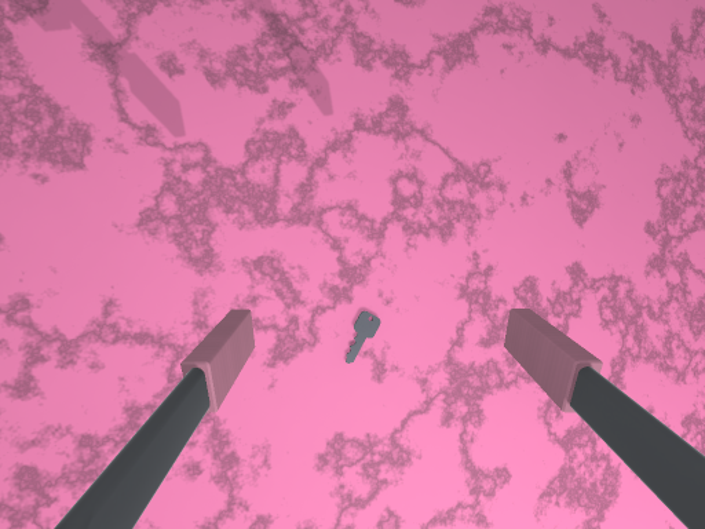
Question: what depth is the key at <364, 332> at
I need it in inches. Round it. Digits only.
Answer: 9

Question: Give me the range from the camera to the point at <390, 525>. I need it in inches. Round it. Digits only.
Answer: 9

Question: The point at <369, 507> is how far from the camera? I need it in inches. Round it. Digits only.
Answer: 9

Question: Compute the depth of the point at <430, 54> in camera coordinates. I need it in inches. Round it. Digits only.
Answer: 10

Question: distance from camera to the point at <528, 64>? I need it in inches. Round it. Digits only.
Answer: 11

